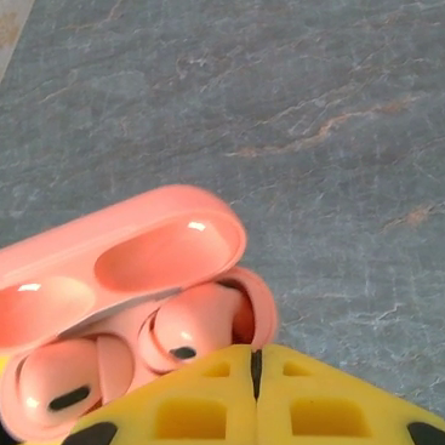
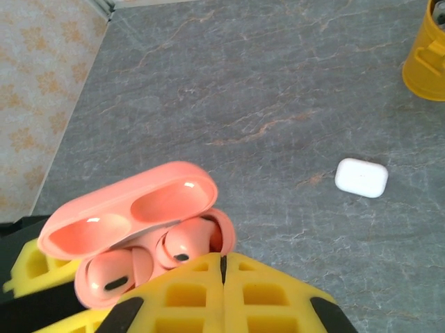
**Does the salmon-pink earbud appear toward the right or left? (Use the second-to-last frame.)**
left

